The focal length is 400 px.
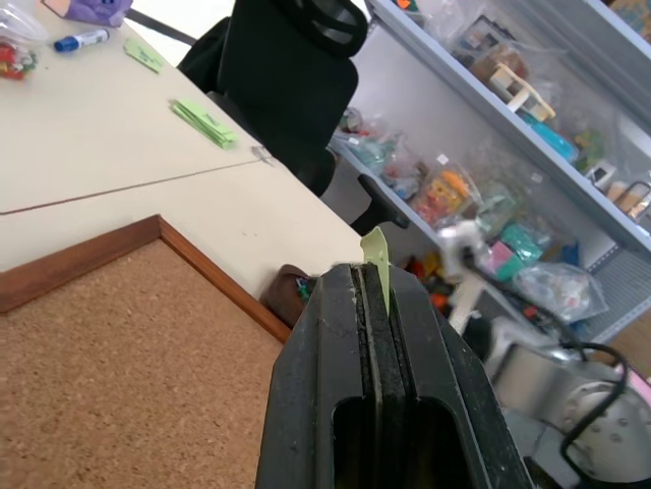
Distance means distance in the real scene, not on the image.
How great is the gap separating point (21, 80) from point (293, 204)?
334mm

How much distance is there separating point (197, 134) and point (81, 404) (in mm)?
413

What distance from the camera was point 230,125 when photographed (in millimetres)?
635

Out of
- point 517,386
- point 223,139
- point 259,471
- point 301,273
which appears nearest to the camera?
point 259,471

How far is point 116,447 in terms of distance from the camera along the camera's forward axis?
16.5 centimetres

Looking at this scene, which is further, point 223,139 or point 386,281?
point 223,139

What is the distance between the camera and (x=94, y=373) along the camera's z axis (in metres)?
0.182

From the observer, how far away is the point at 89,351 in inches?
7.38

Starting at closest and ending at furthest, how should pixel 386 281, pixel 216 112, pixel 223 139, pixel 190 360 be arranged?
pixel 386 281, pixel 190 360, pixel 223 139, pixel 216 112

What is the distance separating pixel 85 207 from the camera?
27.2cm

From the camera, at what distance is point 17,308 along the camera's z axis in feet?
0.590

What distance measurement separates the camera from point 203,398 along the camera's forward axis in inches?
8.32

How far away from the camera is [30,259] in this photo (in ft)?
0.682

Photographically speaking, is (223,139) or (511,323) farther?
(223,139)

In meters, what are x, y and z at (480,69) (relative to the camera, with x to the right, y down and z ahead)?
(0.580, -0.663, 1.483)

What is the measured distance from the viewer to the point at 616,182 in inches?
55.67

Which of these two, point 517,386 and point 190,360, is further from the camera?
point 517,386

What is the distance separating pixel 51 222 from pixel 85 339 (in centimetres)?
9.1

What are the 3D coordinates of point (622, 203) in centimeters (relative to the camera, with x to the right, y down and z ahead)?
(103.5, -15.4, 137.9)

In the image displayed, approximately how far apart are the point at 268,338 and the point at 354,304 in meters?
0.225

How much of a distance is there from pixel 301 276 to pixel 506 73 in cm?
138.3

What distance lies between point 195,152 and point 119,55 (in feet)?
0.616

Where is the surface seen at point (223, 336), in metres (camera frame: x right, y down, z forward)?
(-0.065, 0.057, 0.257)
